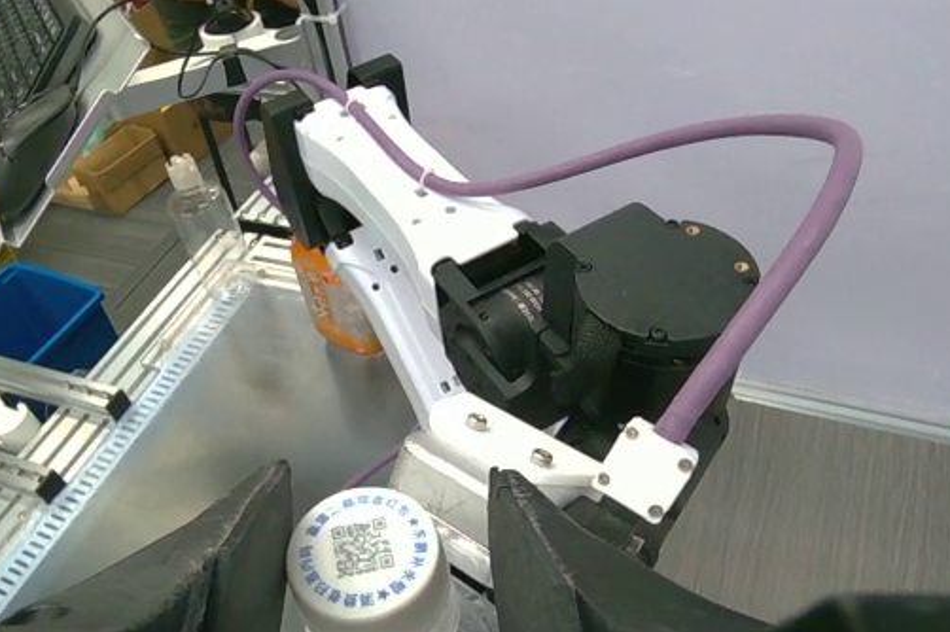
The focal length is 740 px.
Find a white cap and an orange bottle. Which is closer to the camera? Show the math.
White cap: at (369, 576), depth: about 13.0 cm
Orange bottle: at (335, 311), depth: about 77.9 cm
Compare the depths: 13.0 < 77.9
Closer to the camera: white cap
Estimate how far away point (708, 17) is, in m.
0.55
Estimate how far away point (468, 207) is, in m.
0.36
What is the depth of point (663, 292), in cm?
22.3
